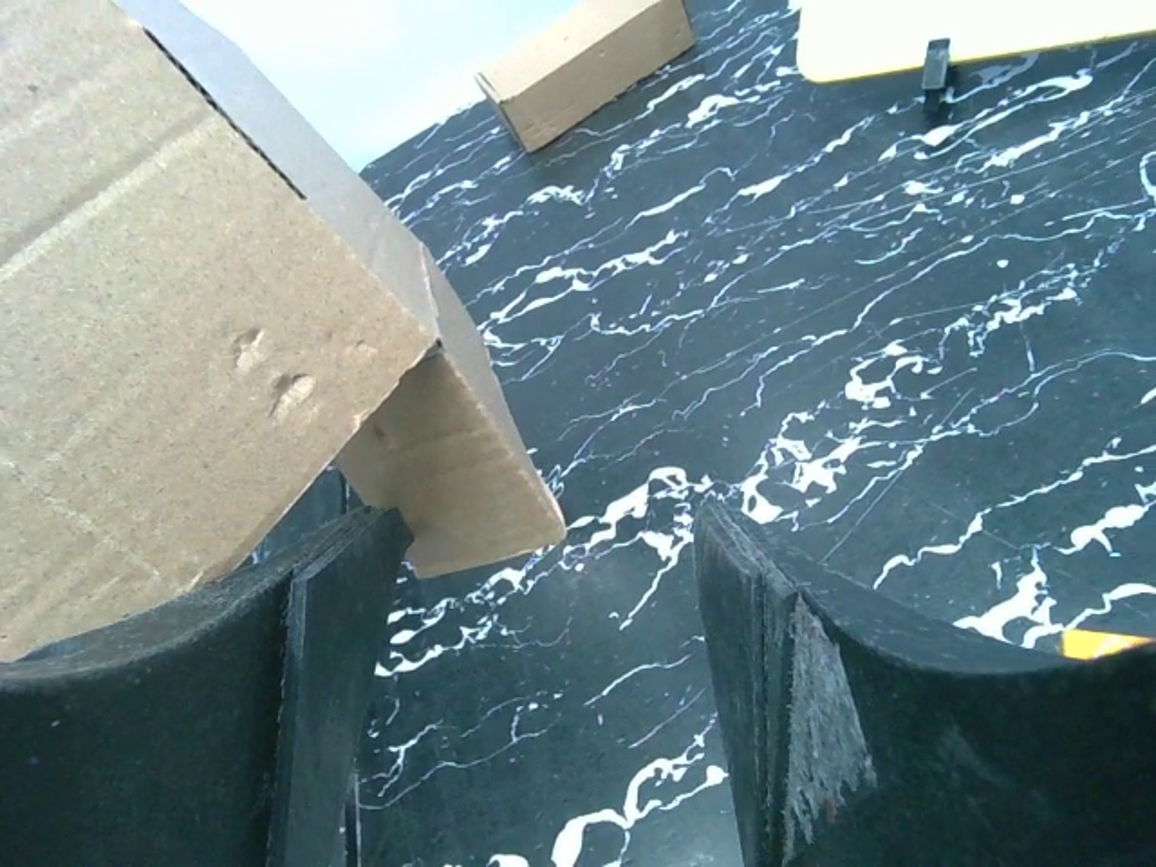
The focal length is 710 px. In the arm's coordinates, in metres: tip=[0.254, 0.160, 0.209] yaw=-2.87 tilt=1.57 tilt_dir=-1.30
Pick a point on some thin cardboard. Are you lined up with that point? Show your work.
Thin cardboard: at (219, 306)
Spot straight below the gripper: (743, 758)
Gap right in the picture ≈ -0.021 m
Gap up in the picture ≈ 0.001 m
Picture right, in the arm's axes = (cos(yaw), sin(yaw)) = (cos(-2.87), sin(-2.87)) = (-0.963, -0.268)
Picture up, in the arm's axes = (-sin(yaw), cos(yaw)) = (0.268, -0.963)
Move = gap right × picture right + gap up × picture up = -0.021 × (-0.963, -0.268) + 0.001 × (0.268, -0.963) = (0.020, 0.005) m
New position = tip + move = (0.254, 0.160) + (0.020, 0.005) = (0.274, 0.165) m
Length of the move = √(0.020² + 0.005²) = 0.021 m
Lined up (within 0.02 m)? 0.021 ≥ 0.02, so no
